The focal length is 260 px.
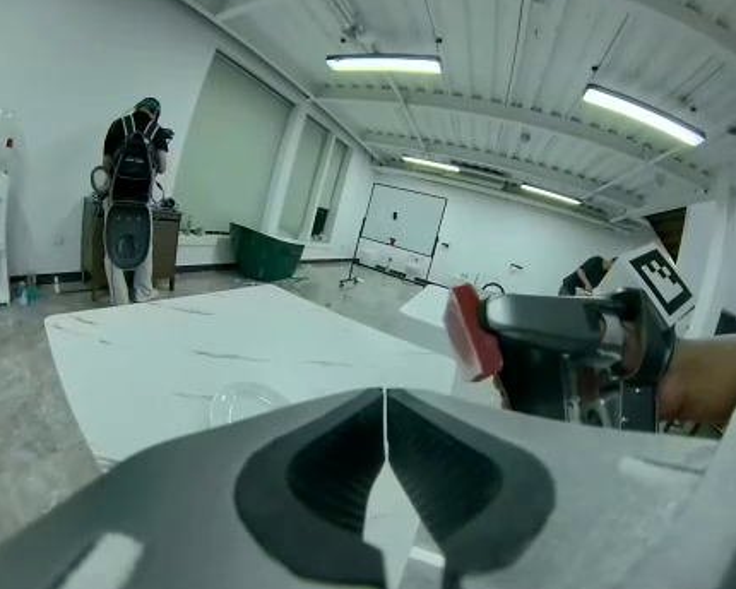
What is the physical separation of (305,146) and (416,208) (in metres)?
2.23

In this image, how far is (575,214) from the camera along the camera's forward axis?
149.67 inches

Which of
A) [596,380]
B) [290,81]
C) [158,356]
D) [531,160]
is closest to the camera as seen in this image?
[596,380]

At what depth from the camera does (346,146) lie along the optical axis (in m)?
4.55

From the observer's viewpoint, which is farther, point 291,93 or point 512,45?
point 291,93

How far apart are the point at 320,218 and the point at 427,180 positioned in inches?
86.51

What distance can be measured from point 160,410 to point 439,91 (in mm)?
3634

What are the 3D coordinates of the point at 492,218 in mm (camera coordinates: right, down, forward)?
(2298, -1375, 4315)

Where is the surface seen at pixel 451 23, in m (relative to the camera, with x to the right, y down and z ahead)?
(0.667, -2.221, 1.375)

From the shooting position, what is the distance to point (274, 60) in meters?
2.29

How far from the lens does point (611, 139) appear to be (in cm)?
190.7

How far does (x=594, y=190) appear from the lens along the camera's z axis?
10.355 feet

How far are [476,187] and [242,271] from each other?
414.5 centimetres

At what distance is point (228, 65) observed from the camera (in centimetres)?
216.1

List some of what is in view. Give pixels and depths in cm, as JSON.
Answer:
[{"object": "plate", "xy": [240, 401], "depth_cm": 37.7}]

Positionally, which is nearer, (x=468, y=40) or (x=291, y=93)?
(x=468, y=40)

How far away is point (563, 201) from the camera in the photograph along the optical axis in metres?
3.85

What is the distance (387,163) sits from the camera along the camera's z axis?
4.64 metres
